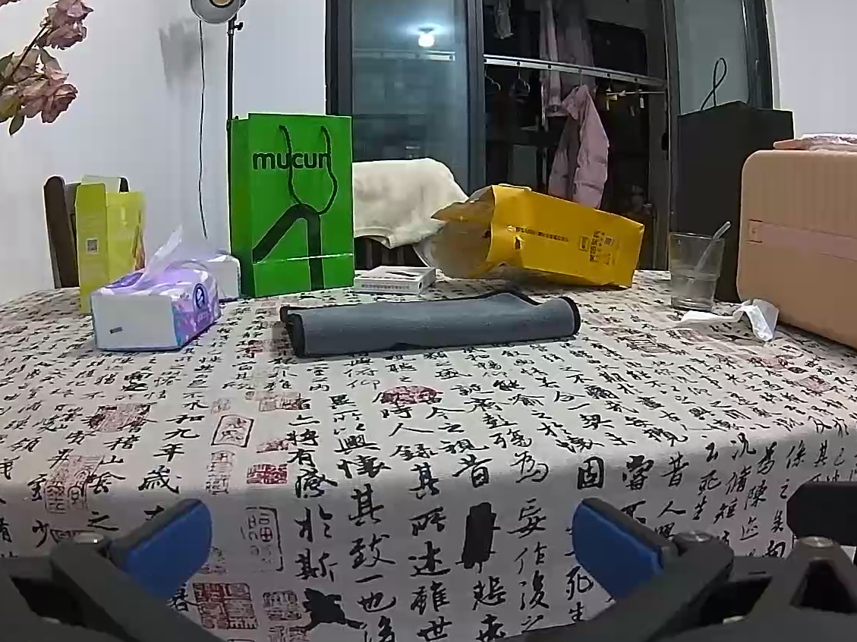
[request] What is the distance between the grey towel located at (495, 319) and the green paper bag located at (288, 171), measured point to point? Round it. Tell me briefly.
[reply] 0.42 m or so.
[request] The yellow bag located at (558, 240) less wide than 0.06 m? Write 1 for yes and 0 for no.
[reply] 0
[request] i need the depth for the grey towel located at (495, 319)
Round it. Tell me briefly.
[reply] Close to 0.54 m.
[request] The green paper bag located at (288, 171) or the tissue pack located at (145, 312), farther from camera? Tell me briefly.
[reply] The farther one is the green paper bag.
